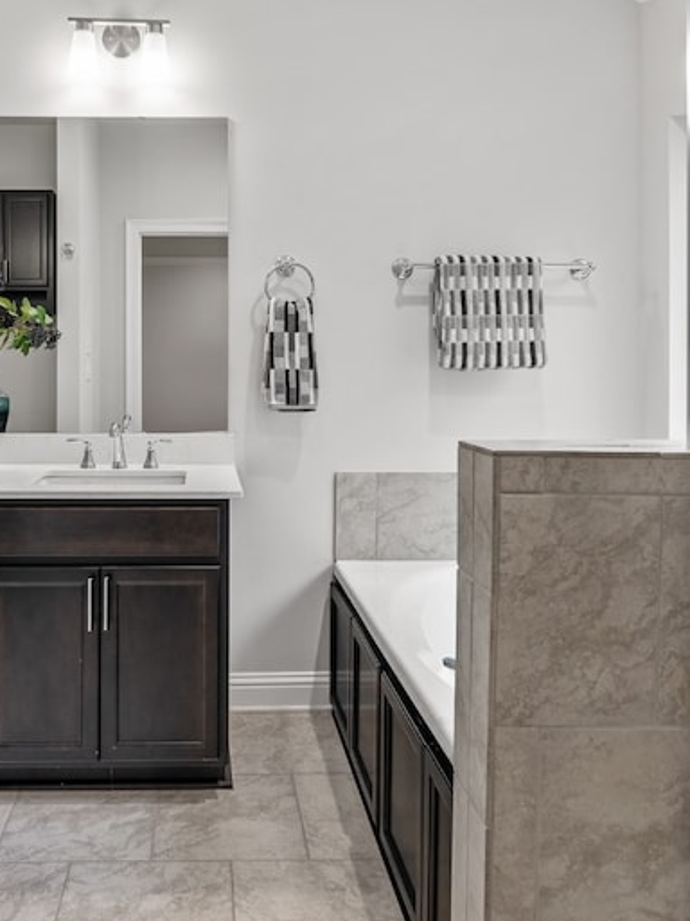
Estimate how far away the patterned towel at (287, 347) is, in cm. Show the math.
Edge pixels: (291, 296), (290, 412)
Physical size ≈ 38.1 cm
Size in pixels = √((291 − 290)² + (412 − 296)²) = 116 px
Focal length ≈ 1000 px
Depth = focal length × physical size / size in pixels = 1000 × 38.1 / 116 = 328.4 cm
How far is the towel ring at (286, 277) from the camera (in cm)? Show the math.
Edge pixels: (264, 279), (314, 279)
Physical size ≈ 16.9 cm
Size in pixels = 314 − 264 = 50 px
Depth = focal length × physical size / size in pixels = 1000 × 16.9 / 50 = 338.0 cm
